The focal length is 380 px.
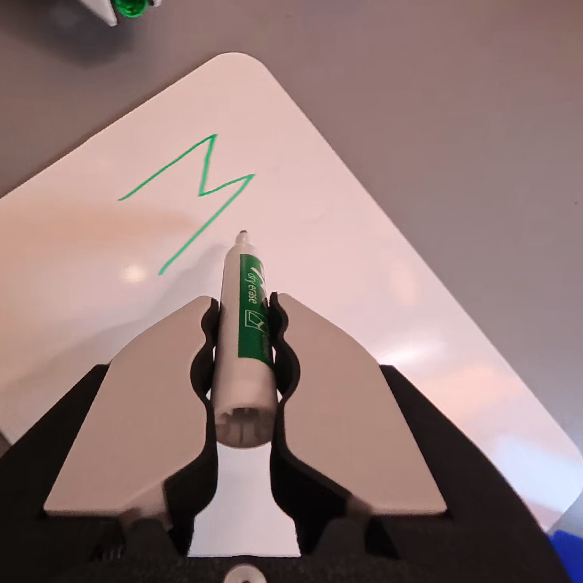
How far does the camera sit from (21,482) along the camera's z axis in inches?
2.30

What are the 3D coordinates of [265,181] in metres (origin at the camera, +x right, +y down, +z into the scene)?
(-0.017, -0.061, 0.221)

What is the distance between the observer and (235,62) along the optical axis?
0.23m

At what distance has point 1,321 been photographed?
0.567 ft

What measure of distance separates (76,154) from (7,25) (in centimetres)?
8.5

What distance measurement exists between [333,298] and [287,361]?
121 mm

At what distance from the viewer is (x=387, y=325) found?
0.22 meters

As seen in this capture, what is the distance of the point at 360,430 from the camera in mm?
77

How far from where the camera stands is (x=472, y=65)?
0.884 feet

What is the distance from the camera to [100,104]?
20.9 centimetres

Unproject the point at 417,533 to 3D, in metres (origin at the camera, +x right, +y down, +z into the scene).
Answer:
(0.019, 0.039, 0.059)

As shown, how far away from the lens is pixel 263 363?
0.328ft

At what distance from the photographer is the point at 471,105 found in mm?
263

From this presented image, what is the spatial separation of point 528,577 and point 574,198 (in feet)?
0.88

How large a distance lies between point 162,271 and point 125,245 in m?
0.02

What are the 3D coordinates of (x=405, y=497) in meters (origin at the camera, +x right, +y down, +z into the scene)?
(0.019, 0.036, 0.064)
